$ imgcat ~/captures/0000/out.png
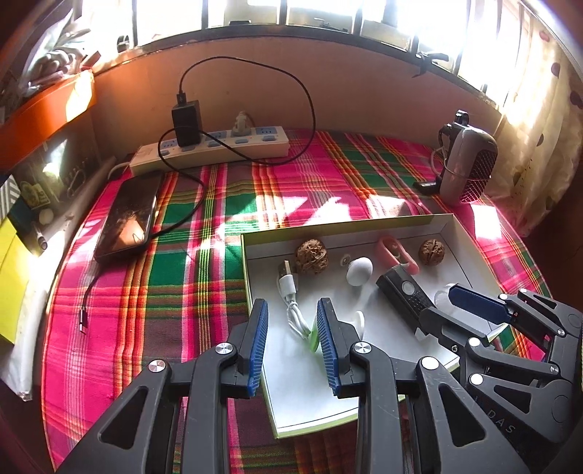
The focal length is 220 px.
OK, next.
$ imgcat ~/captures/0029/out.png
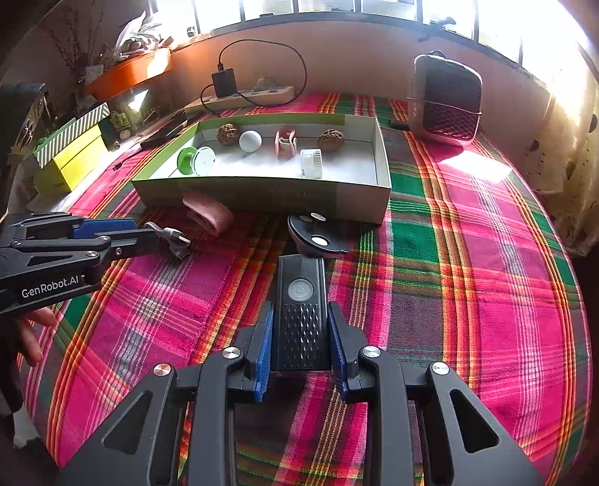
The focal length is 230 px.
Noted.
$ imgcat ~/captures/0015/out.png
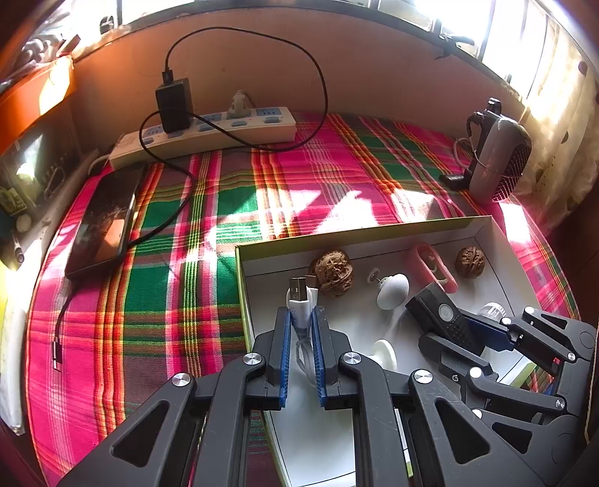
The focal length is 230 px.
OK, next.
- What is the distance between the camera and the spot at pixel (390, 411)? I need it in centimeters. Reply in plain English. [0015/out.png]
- I'd estimate 5.1 cm.
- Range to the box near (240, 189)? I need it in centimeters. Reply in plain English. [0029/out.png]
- I'd say 16.9 cm.
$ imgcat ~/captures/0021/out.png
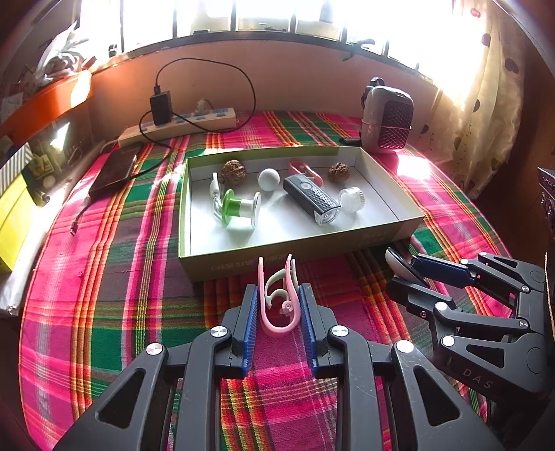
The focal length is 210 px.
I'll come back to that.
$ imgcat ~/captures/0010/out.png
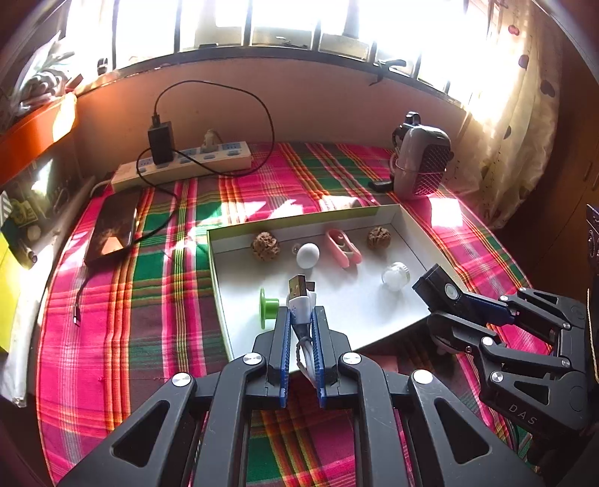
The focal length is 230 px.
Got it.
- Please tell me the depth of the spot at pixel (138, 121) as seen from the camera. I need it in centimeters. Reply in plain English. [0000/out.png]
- About 31.6 cm from the camera.
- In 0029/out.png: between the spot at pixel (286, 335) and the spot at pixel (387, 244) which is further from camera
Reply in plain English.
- the spot at pixel (387, 244)
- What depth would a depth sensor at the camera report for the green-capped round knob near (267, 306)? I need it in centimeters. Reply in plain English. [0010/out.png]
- The depth is 17.2 cm.
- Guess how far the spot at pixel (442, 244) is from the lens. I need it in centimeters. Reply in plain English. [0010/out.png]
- Its depth is about 29.8 cm.
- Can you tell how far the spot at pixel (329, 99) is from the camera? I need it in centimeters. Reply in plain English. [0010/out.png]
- It's about 42.2 cm away.
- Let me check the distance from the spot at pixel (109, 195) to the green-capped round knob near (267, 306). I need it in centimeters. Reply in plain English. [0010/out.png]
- I'd say 36.3 cm.
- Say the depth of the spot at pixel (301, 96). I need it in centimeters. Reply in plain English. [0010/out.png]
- Close to 40.5 cm.
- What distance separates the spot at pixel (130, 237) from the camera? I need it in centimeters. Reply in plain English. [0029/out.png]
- Roughly 12.4 cm.
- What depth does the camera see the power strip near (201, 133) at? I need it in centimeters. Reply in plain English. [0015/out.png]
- That's 23.3 cm.
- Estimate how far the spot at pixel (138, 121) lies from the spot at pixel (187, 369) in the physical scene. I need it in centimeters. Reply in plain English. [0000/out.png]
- The distance is about 46.9 cm.
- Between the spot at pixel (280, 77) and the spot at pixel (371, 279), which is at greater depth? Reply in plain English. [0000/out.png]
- The spot at pixel (280, 77) is farther.
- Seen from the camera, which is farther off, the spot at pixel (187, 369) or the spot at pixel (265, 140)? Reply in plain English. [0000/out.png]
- That would be the spot at pixel (265, 140).
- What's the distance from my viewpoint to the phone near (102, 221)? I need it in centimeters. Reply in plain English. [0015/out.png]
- The depth is 16.0 cm.
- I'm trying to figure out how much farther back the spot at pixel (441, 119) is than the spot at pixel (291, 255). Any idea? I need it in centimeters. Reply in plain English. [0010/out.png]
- Roughly 26.2 cm farther from the camera.
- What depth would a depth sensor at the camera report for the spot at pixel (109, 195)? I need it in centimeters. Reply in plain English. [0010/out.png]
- Somewhere near 29.3 cm.
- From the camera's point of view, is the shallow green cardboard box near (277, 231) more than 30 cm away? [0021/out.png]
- no
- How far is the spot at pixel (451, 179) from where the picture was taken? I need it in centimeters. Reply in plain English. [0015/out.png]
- Its depth is about 25.7 cm.
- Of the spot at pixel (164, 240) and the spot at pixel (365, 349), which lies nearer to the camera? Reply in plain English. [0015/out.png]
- The closer one is the spot at pixel (365, 349).
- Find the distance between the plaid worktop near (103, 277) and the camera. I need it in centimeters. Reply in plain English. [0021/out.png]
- Somewhere near 15.6 cm.
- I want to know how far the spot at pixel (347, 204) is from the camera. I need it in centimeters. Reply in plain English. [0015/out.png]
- 20.9 cm from the camera.
